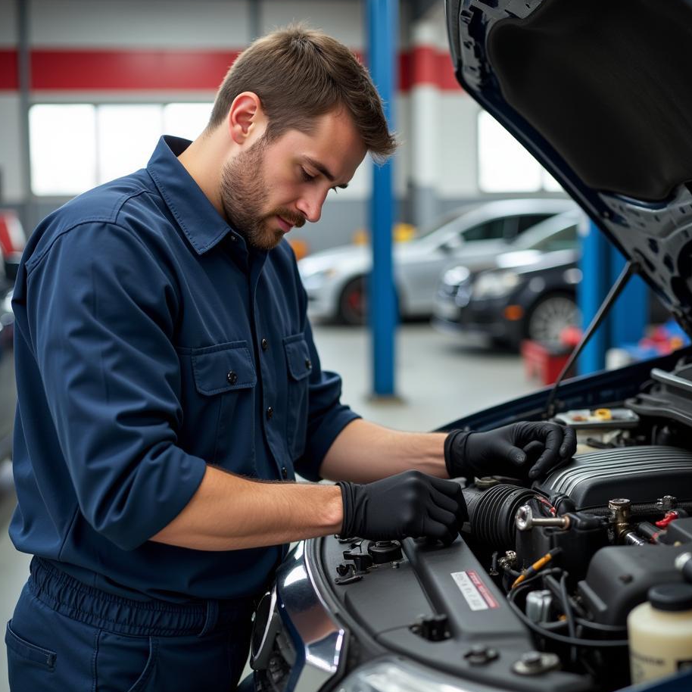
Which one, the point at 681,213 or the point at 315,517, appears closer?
the point at 315,517

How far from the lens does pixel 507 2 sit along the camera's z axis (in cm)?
130

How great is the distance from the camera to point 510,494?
143 cm

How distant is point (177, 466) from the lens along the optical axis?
118 centimetres

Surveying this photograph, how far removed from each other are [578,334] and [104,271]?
5106 mm

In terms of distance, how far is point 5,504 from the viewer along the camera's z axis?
4.12 metres

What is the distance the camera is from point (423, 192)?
43.0 ft

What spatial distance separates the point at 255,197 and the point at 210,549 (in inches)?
22.7

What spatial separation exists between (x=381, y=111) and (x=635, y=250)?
26.9 inches

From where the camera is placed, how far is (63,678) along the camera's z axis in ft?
4.40

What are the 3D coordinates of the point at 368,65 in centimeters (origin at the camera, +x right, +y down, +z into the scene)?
(16, -199, 627)

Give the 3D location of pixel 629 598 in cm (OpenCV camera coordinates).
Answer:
(33, 30, 104)

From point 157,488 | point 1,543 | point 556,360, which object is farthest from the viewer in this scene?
point 556,360

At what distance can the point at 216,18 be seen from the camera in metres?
13.3

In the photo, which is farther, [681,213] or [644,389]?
[644,389]

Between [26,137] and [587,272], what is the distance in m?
10.4

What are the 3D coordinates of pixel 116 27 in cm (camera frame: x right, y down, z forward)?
(-340, -471, 1311)

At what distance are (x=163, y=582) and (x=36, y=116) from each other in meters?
13.1

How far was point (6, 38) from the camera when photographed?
13.0m

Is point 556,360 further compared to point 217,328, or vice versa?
point 556,360

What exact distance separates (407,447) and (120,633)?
653 mm

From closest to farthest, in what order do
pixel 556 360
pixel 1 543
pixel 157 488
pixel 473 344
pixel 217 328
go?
pixel 157 488 < pixel 217 328 < pixel 1 543 < pixel 556 360 < pixel 473 344

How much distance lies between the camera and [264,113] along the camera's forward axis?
1.43m
